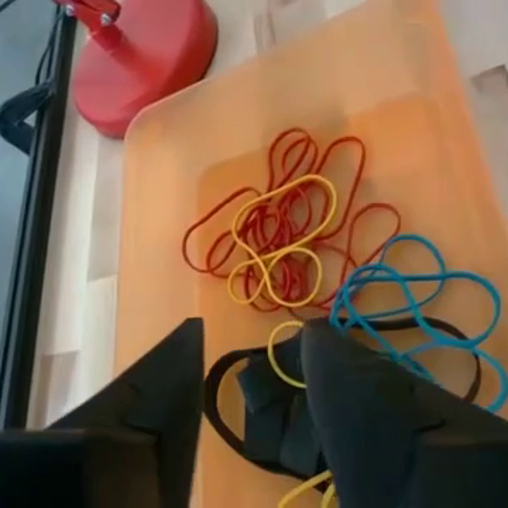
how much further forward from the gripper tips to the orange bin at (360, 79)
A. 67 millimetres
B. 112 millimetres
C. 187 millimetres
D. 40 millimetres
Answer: C. 187 millimetres
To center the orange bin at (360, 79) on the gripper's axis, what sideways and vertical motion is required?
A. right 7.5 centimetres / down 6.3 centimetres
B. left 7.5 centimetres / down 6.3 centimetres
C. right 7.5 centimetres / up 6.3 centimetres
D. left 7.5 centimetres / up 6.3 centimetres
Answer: C. right 7.5 centimetres / up 6.3 centimetres
